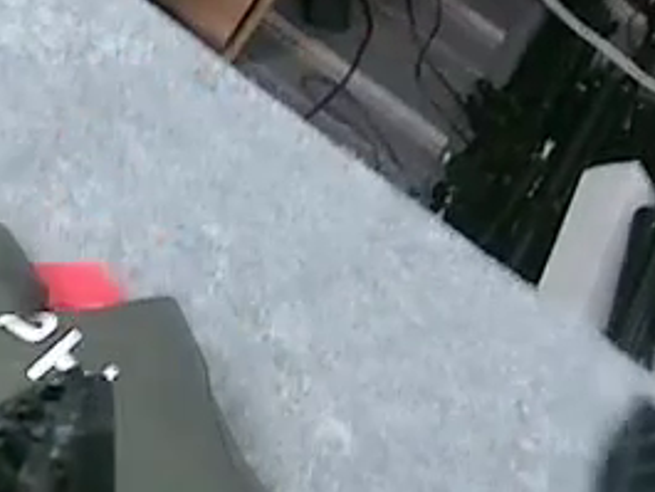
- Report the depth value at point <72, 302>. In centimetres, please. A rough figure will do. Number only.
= 37
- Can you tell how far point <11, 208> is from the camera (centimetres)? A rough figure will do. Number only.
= 38
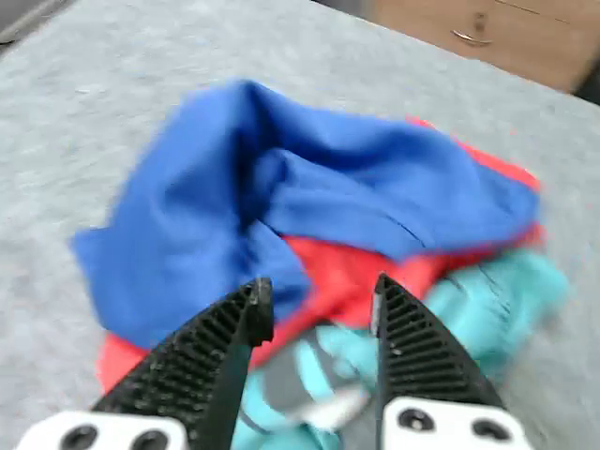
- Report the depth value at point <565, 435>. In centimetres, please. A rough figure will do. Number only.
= 22
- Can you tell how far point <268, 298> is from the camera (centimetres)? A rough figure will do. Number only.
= 12
